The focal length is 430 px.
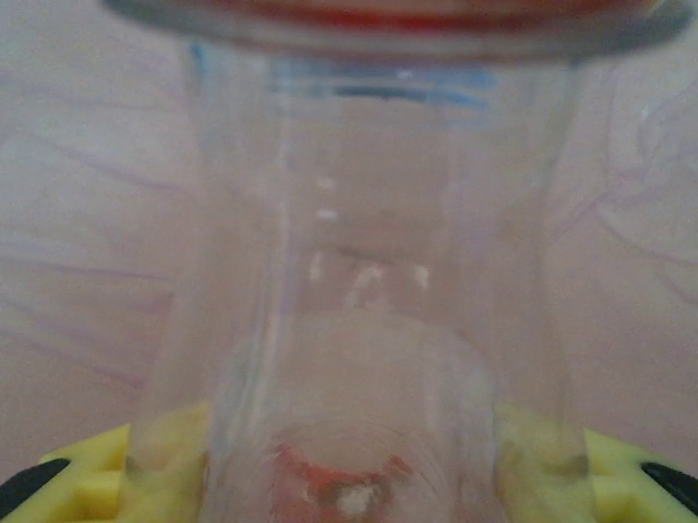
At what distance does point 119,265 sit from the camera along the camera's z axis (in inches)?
6.10

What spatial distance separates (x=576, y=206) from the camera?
14.4 centimetres

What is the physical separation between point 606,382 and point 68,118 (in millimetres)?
196

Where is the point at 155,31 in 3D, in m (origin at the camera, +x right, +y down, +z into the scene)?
(-0.052, -0.062, 0.114)

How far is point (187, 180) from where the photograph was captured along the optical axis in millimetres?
155

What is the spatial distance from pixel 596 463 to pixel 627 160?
0.092m

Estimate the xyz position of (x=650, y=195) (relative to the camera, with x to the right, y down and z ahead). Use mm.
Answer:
(87, -19, 122)

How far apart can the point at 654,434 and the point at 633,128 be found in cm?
10.2

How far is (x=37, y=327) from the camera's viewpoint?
0.471 ft

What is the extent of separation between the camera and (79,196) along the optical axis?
0.428ft

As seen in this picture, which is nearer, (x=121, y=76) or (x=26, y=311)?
(x=121, y=76)

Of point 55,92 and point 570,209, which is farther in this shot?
point 570,209

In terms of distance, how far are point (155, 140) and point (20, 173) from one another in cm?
3.8

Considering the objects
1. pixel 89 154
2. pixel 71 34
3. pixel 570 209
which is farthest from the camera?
pixel 570 209

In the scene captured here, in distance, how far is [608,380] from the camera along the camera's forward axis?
0.156m

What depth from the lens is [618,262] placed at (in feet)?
0.472

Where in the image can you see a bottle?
(360, 272)

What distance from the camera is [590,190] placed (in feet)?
0.446
